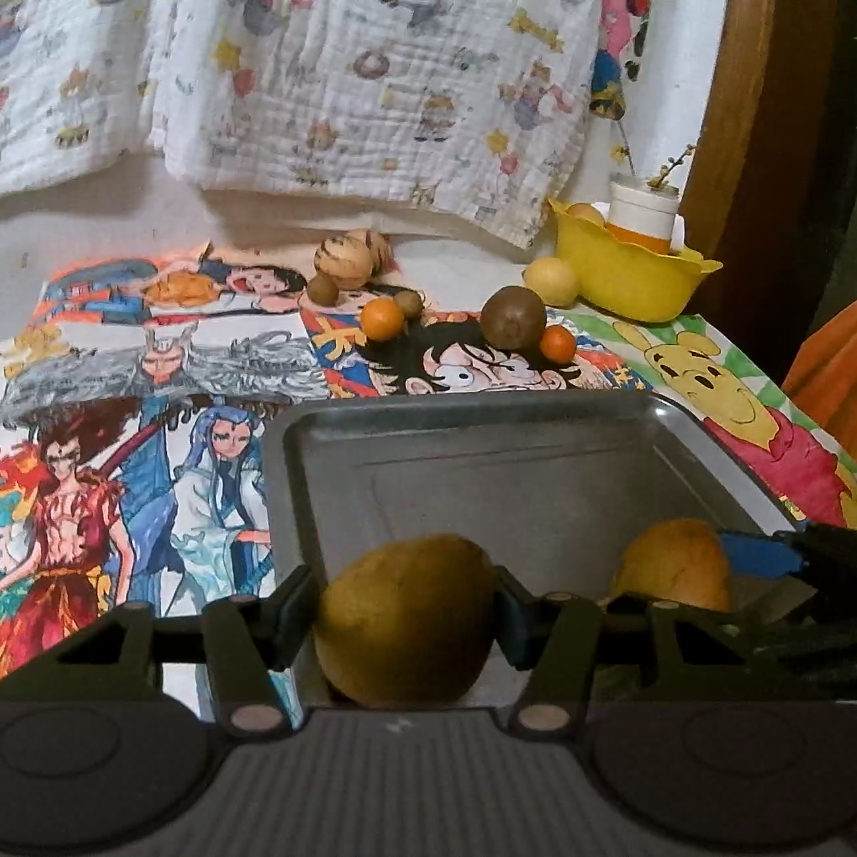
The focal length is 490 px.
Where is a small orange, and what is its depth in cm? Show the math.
Pixel: (382, 320)
Edges: (369, 300), (392, 338)
Apparent size = sqrt((392 - 369)^2 + (338 - 300)^2) = 44 px
True size ≈ 3.4 cm
Depth = focal length * true size / apparent size = 490 * 3.4 / 44 = 37.9 cm
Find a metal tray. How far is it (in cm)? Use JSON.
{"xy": [551, 480], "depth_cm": 27.2}
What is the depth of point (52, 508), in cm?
19.3
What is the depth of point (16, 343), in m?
0.270
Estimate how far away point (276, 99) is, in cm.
34.3
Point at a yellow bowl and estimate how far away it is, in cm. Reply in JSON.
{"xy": [639, 284], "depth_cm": 45.4}
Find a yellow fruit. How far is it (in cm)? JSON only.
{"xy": [551, 278], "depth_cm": 47.3}
